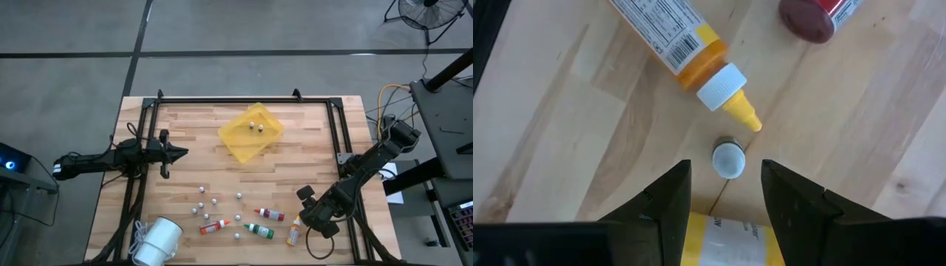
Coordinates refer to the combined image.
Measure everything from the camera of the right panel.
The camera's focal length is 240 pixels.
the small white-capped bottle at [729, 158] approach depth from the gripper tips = 1.3 cm
